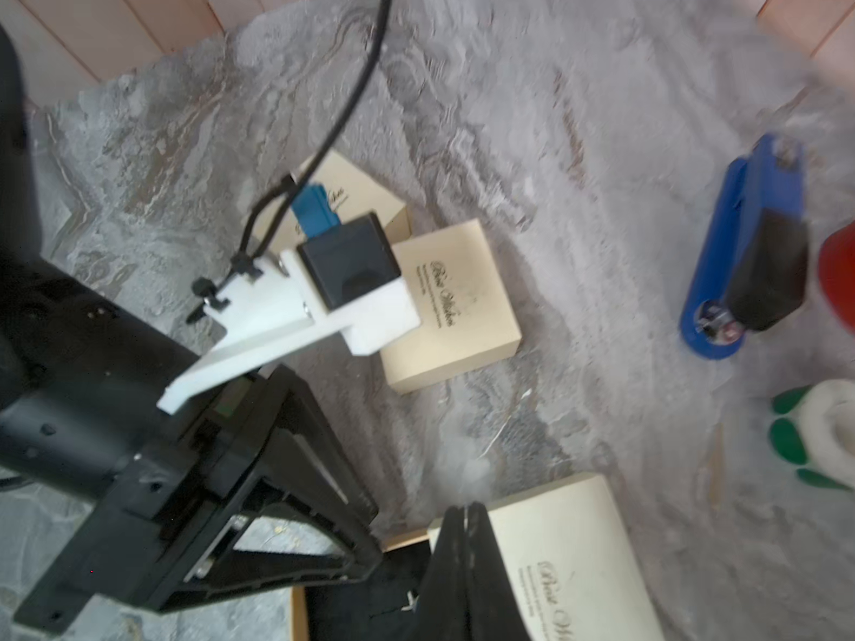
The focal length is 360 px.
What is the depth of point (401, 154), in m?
0.300
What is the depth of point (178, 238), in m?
0.280
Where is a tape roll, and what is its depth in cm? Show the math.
Position in the image: (847, 438)
Edges: (837, 486), (848, 379)
Size in the image = sqrt((848 - 837)**2 + (486 - 379)**2) = 108 px
Physical size ~ 5.5 cm
Depth = focal length * physical size / size in the image = 360 * 5.5 / 108 = 18.3 cm
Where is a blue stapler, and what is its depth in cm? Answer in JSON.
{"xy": [745, 247], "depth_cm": 20.9}
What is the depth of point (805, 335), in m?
0.242
